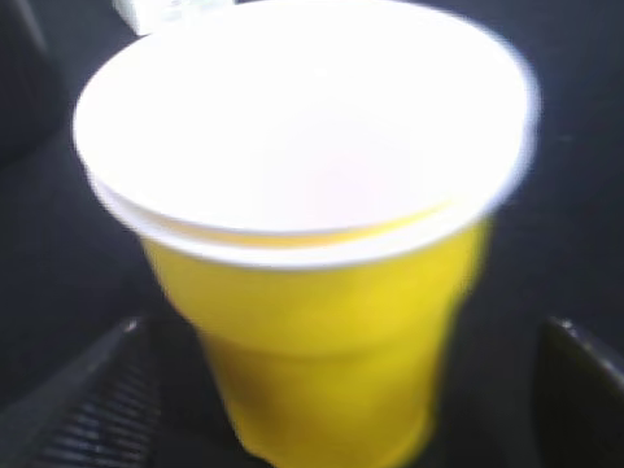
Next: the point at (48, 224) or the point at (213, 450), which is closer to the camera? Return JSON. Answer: {"result": "point at (213, 450)"}
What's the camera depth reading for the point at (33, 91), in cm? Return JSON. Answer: {"result_cm": 23.6}
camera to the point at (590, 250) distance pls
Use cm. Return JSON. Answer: {"result_cm": 17.5}
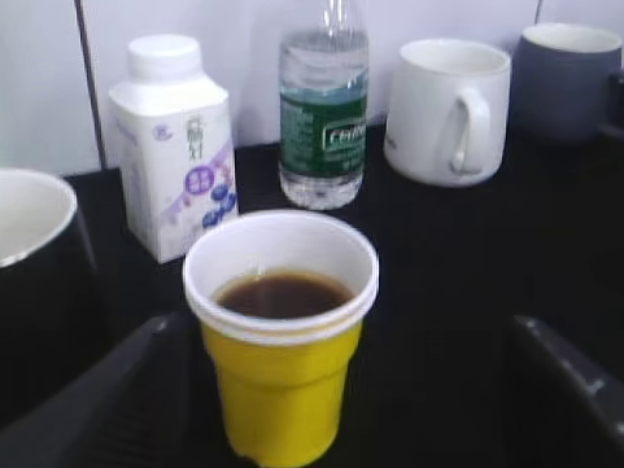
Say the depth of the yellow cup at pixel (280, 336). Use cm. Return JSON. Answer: {"result_cm": 21.2}
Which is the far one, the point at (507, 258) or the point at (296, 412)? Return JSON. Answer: {"result": "point at (507, 258)"}
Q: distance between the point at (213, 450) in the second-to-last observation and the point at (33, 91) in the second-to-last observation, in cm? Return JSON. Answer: {"result_cm": 15.9}
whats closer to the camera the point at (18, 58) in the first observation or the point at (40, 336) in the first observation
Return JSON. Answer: {"result": "point at (40, 336) in the first observation"}
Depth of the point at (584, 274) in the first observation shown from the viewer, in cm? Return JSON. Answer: {"result_cm": 16.9}
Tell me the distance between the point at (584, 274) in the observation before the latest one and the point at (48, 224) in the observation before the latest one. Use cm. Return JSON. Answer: {"result_cm": 15.8}
